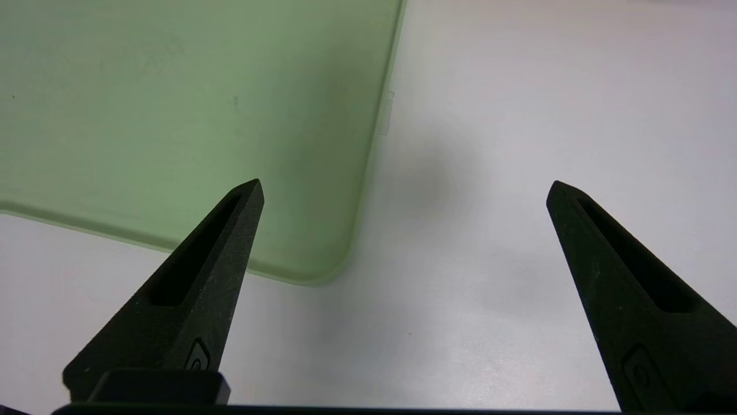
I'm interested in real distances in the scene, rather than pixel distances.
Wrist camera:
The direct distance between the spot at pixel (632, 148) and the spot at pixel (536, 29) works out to 3.9 in.
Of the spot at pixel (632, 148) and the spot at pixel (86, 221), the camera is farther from the spot at pixel (86, 221).
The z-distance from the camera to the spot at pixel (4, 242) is 11.3 in.
